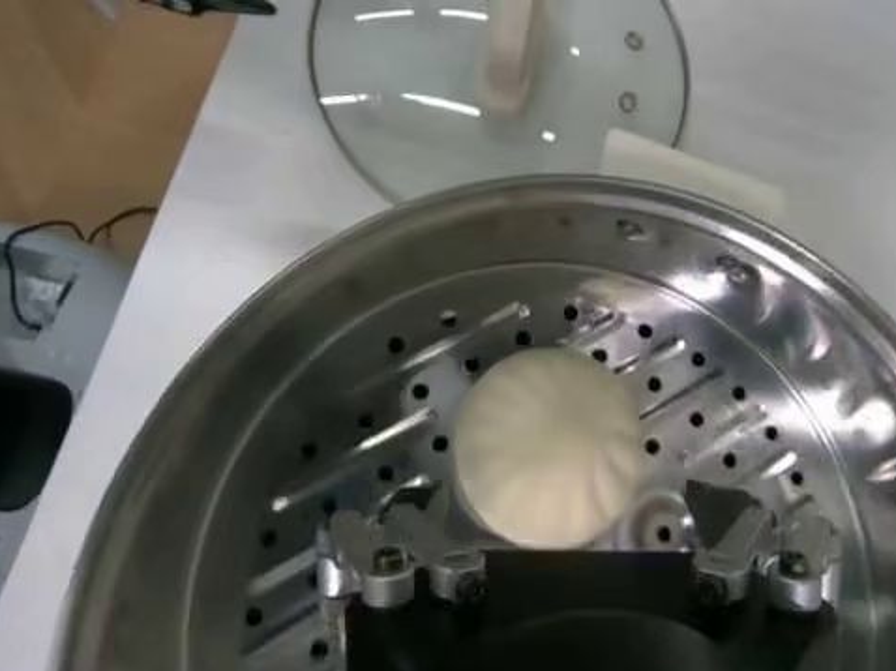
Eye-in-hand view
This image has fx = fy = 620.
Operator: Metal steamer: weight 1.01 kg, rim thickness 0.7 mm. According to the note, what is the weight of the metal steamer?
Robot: 1.01 kg
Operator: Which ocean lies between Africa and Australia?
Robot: The Indian Ocean lies between Africa and Australia.
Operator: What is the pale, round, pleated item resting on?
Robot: The perforated metal steamer
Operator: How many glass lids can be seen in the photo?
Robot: There is one glass lid.
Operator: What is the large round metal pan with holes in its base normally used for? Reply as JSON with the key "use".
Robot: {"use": "steaming food"}
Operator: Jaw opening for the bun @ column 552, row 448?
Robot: 72 millimetres
